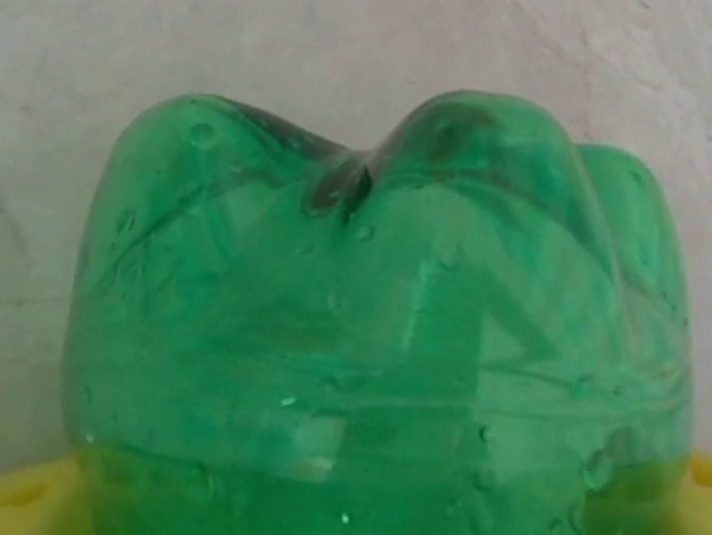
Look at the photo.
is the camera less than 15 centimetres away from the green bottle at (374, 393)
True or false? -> True
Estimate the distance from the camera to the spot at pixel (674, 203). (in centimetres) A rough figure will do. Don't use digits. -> Fifteen centimetres
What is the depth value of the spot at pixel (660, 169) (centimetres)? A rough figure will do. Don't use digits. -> Fifteen centimetres
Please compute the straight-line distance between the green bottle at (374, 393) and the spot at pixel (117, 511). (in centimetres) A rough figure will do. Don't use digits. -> Three centimetres
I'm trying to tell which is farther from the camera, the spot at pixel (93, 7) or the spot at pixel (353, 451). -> The spot at pixel (93, 7)
